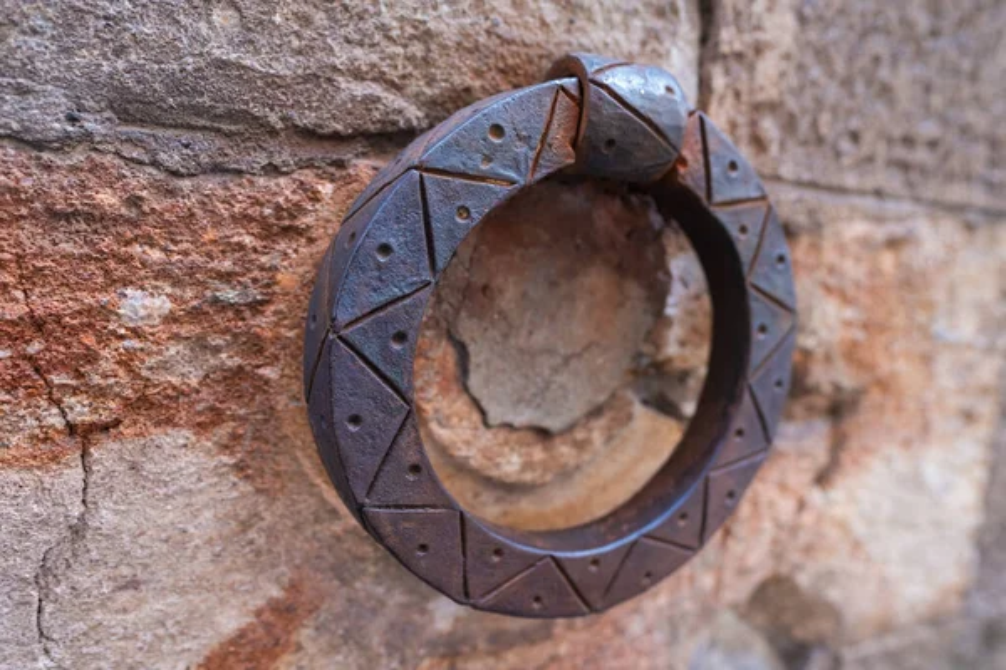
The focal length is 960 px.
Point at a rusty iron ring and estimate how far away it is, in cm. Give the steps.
Location: (425, 245)
Endpoints: (450, 597), (646, 69)
Size in pixels = √((646 − 450)² + (597 − 69)²) = 563 px
Physical size ≈ 14.5 cm
Distance = focal length × physical size ÷ size in pixels = 960 × 14.5 ÷ 563 = 24.7 cm
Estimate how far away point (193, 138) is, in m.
0.24
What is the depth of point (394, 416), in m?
0.23
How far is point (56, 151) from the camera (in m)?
0.23
